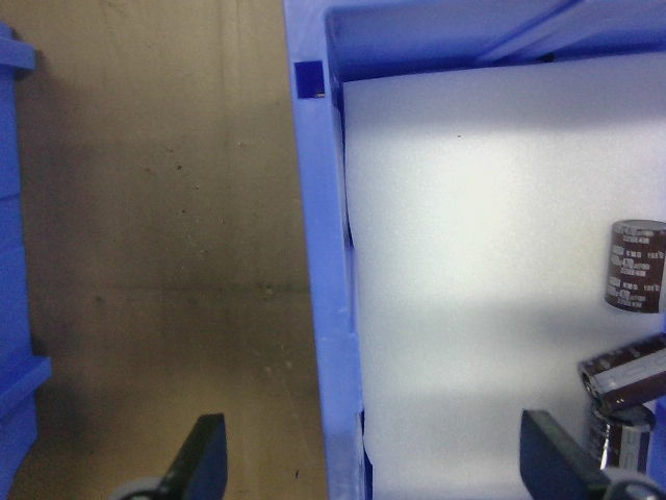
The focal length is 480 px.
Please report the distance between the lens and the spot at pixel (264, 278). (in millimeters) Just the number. 289
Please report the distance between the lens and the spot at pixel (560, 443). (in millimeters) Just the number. 121
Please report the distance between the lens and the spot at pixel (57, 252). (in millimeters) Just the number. 290
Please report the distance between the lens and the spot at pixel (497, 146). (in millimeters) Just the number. 263
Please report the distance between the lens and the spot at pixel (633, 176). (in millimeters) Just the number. 264
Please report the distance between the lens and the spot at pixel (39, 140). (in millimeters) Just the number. 275
